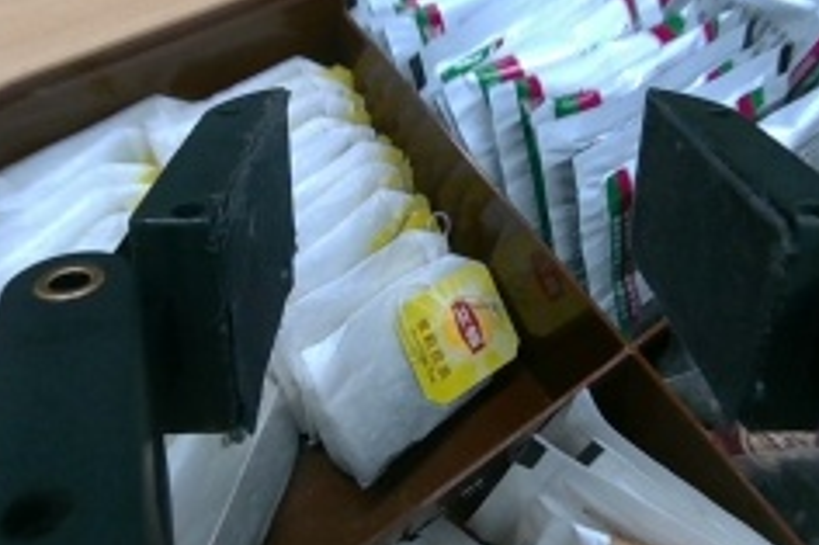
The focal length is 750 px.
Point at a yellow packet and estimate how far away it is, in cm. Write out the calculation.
Location: (456, 334)
Edges: (434, 287), (481, 380)
Apparent span = √((481 - 434)² + (380 - 287)²) = 104 px
Real span ≈ 2.6 cm
Distance = focal length × real span / apparent span = 750 × 2.6 / 104 = 18.8 cm
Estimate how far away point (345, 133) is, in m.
0.207
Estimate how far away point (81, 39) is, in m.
0.266
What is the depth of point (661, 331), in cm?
17.5
